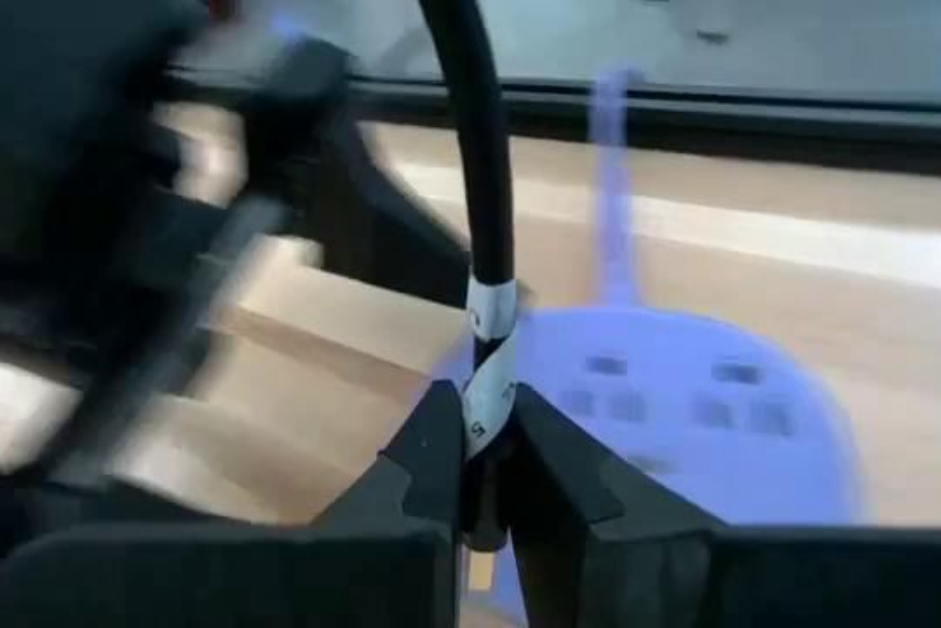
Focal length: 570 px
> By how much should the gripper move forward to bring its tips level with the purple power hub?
Estimated 0.033 m.
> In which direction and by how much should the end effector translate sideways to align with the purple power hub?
Should be 0.056 m to the right.
